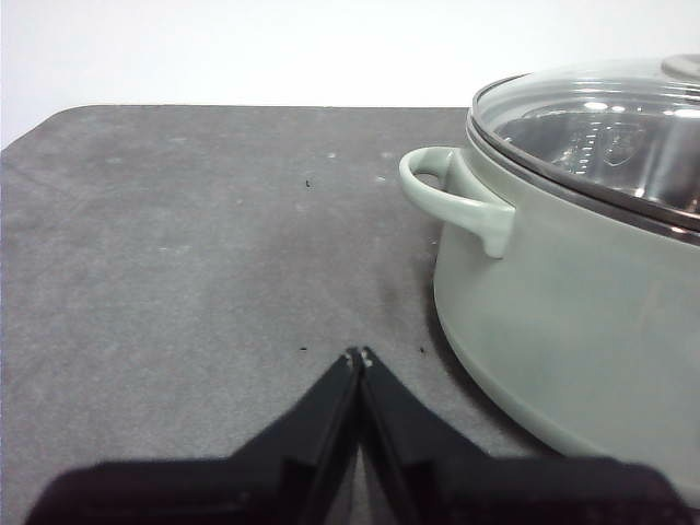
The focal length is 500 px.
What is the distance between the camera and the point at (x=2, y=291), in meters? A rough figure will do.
Roughly 0.35 m from the viewpoint.
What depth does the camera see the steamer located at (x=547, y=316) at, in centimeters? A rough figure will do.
Approximately 20 cm.
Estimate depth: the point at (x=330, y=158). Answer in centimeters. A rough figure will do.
Depth: 57 cm.
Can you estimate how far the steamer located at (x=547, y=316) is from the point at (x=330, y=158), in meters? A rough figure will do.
Just about 0.40 m.
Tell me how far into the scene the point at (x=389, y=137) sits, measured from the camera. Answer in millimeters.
Approximately 632 mm.
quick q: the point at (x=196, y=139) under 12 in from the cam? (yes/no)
no
